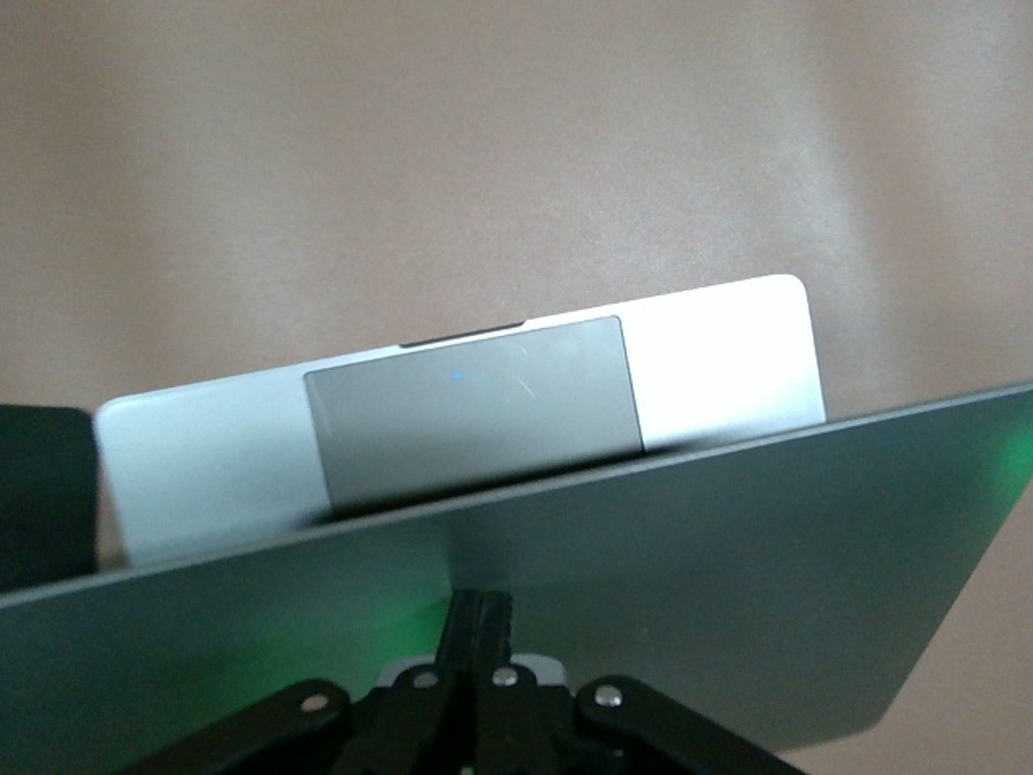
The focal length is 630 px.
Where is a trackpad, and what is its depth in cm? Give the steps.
Position in the image: (468, 412)
Edges: (318, 444), (630, 384)
Apparent size = sqrt((630 - 318)^2 + (444 - 384)^2) = 318 px
Real size ≈ 13.5 cm
Depth = focal length * real size / apparent size = 630 * 13.5 / 318 = 26.7 cm
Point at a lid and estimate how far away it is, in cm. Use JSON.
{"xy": [678, 565], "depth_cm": 17.1}
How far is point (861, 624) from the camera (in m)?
0.208
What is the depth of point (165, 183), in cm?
25.8
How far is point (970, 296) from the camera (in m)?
0.289
